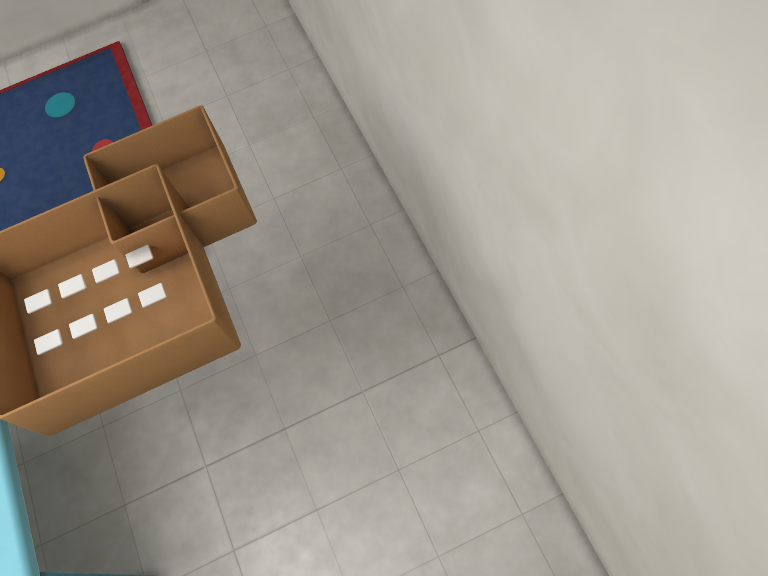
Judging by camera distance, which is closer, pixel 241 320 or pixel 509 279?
pixel 509 279

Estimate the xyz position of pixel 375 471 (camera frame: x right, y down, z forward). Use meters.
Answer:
(-0.029, 0.618, 2.264)

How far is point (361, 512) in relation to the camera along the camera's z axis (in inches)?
87.23

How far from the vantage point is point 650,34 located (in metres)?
0.713

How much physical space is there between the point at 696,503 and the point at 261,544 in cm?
148.5

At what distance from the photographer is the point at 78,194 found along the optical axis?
2.836 metres

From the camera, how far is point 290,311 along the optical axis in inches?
99.83

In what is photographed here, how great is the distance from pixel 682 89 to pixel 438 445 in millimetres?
1745

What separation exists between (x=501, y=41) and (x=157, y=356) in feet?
3.301

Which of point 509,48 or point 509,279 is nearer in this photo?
point 509,48

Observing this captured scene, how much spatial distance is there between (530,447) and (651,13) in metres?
1.762

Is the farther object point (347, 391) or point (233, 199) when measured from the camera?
point (347, 391)

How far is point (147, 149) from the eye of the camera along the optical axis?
1839 mm

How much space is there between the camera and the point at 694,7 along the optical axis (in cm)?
63.3

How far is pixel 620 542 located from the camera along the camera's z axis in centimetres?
176.1

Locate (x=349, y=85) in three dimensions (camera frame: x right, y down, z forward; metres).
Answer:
(-0.134, -0.787, 2.613)

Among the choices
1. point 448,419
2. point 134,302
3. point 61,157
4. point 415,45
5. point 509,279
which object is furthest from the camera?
point 61,157

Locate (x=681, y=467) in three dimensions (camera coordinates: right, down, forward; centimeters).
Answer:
(50.9, 30.7, 115.1)

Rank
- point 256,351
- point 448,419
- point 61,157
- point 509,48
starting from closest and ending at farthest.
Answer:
point 509,48, point 448,419, point 256,351, point 61,157

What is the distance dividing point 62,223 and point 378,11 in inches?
38.49

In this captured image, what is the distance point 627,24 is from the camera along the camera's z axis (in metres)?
0.744

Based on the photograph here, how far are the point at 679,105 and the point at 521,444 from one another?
1.698 meters

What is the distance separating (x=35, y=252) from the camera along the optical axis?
1.782 metres
